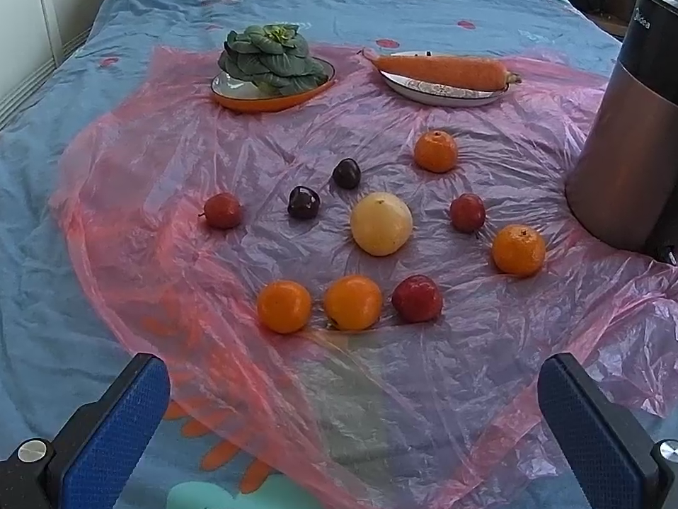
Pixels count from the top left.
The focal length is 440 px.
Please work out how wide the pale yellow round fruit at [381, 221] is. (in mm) approx. 49 millimeters
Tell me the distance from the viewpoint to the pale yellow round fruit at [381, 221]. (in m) approx. 0.341 meters
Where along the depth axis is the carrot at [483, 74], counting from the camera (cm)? approx. 54.9 centimeters
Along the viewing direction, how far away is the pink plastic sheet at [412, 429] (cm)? approx. 23.9 centimeters
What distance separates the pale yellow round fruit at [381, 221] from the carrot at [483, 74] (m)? approx. 0.334 meters
